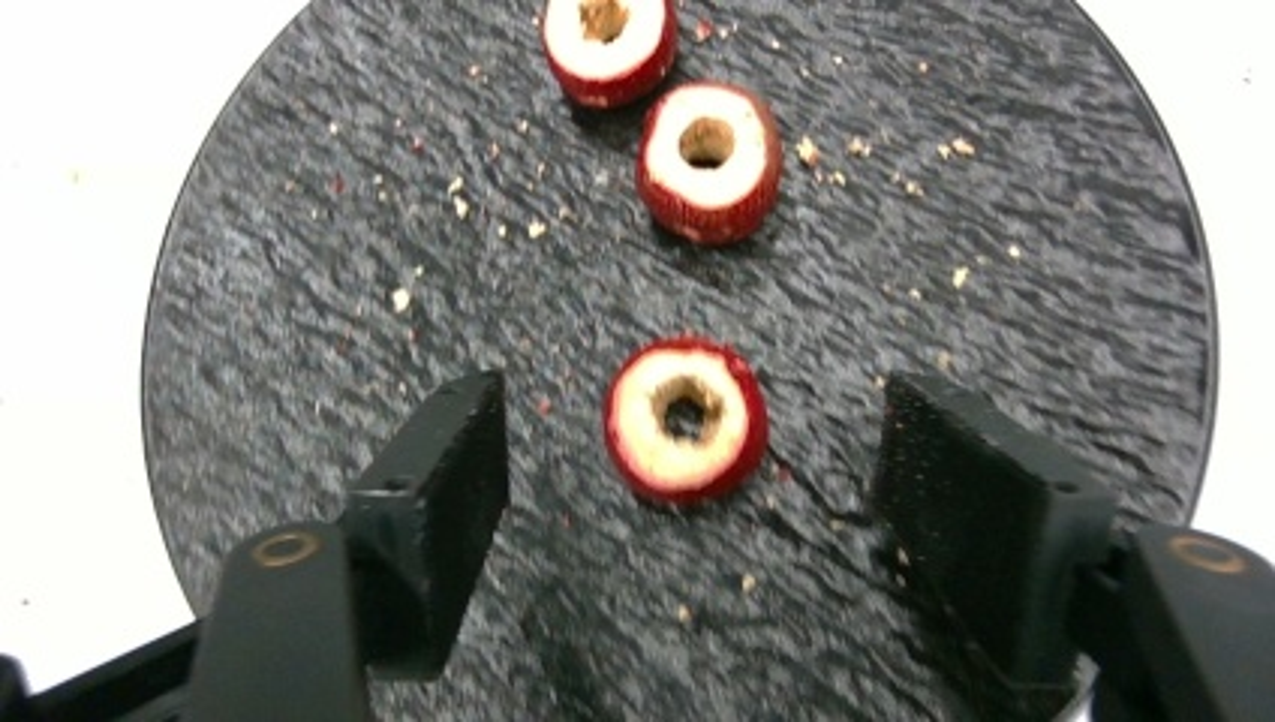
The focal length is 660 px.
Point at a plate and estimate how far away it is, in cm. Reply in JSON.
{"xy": [377, 302], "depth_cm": 15.0}
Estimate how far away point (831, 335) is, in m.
0.134
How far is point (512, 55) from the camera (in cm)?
15.5
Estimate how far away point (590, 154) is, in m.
0.150
